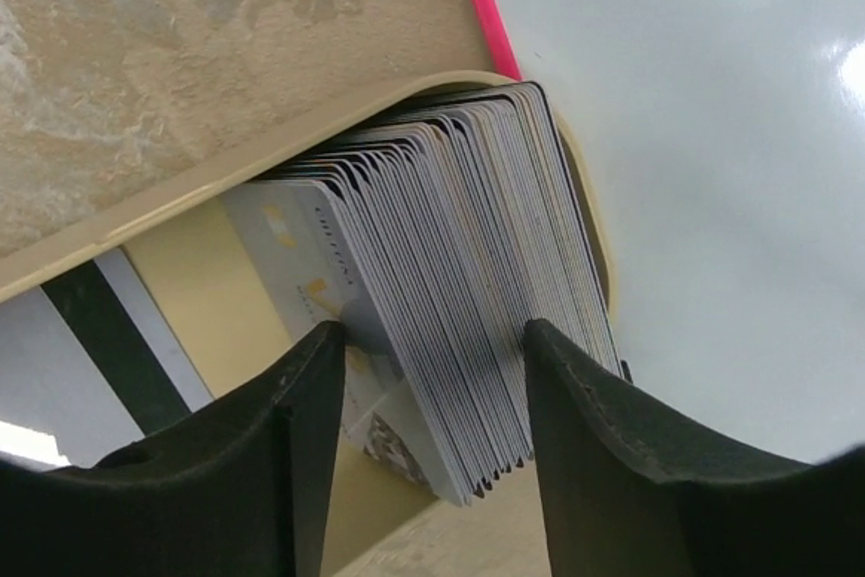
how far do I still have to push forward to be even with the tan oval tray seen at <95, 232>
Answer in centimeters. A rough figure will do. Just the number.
1
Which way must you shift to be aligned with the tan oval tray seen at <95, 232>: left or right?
left
